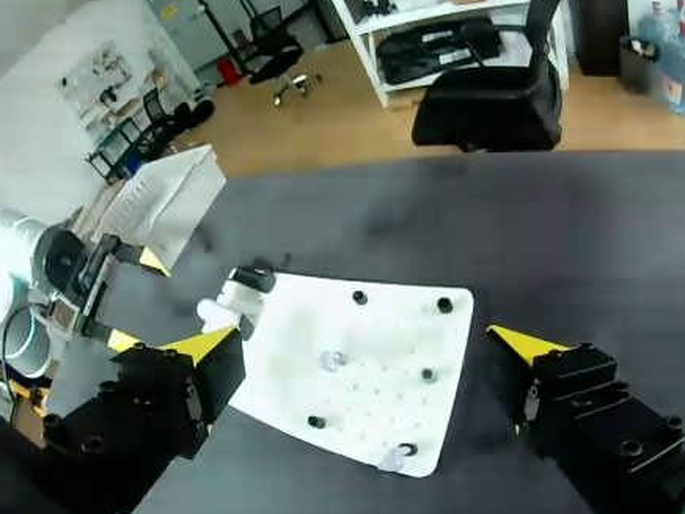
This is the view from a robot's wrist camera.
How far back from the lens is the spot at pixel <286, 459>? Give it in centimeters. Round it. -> 25 cm
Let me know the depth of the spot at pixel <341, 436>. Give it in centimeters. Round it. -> 24 cm
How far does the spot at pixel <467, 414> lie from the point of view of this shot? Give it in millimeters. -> 216 mm
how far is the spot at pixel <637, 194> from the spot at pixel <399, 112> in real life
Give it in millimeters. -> 1881 mm
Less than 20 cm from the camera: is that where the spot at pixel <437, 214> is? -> no
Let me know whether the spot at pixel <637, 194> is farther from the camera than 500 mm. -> no
